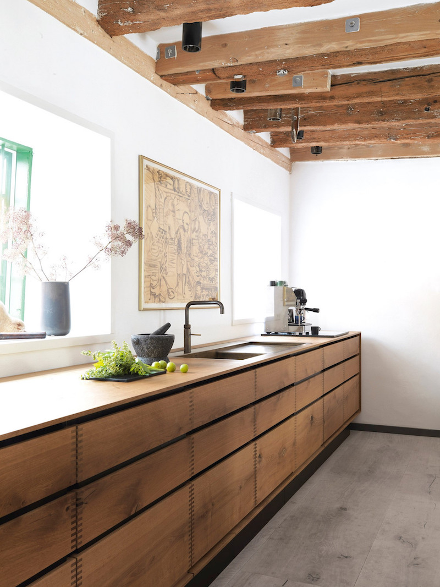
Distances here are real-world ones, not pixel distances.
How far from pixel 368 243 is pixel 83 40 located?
354 cm

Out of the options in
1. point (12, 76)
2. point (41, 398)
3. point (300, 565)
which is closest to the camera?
point (41, 398)

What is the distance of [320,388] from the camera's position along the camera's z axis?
13.0 ft

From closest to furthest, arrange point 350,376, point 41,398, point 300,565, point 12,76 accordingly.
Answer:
point 41,398 → point 12,76 → point 300,565 → point 350,376

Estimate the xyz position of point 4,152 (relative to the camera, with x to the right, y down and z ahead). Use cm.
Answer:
(-116, -75, 291)

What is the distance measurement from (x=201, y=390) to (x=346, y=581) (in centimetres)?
112

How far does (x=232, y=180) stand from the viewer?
14.0 feet

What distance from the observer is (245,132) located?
452 cm

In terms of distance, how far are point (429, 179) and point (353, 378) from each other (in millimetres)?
2006

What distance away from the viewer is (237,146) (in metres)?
4.38

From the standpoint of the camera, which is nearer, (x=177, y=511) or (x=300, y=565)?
(x=177, y=511)

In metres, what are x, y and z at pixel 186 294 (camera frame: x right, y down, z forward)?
(-0.22, 0.00, 3.54)

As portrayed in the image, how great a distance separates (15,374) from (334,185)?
4072 millimetres

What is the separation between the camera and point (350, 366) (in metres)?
4.88

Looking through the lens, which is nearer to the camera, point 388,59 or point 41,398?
point 41,398

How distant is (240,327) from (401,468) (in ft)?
5.36

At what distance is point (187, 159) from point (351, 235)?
94.1 inches

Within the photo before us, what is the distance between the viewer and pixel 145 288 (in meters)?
3.08

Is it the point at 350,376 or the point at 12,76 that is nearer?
the point at 12,76

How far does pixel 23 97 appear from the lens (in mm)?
2234

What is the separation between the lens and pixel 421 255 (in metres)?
5.14

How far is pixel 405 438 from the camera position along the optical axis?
16.5 ft

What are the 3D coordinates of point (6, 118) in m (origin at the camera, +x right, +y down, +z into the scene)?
(-0.99, -0.81, 2.52)
